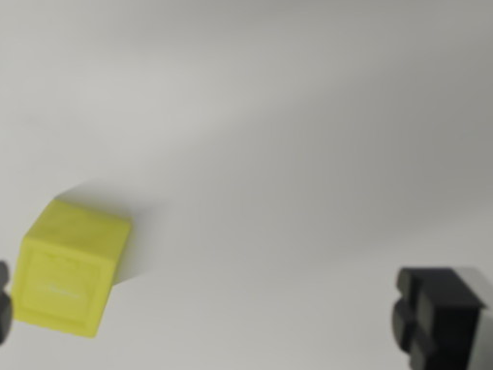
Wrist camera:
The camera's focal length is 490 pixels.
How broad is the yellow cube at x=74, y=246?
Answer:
5.5 centimeters.
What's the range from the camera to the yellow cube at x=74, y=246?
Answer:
28.8 centimeters.
